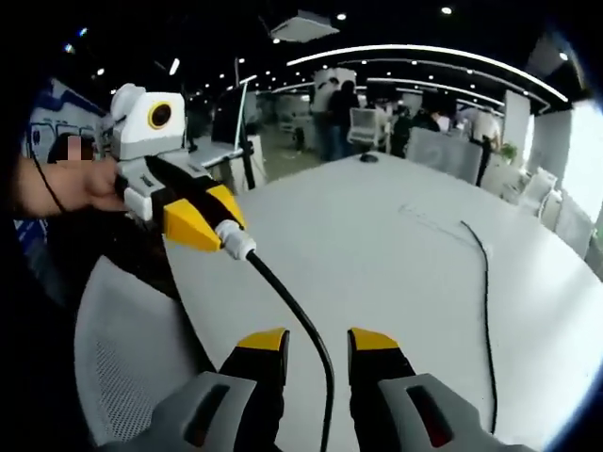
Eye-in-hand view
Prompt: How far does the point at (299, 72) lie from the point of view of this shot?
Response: The depth is 402.0 cm.

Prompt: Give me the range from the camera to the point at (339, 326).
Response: 27.3 cm from the camera.

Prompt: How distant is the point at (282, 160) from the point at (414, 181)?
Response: approx 324.7 cm

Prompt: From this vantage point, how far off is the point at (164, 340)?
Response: The point at (164, 340) sits about 21.8 cm away.

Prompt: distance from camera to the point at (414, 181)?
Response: It's 74.0 cm away.

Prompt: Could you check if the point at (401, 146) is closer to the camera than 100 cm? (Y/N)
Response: N.

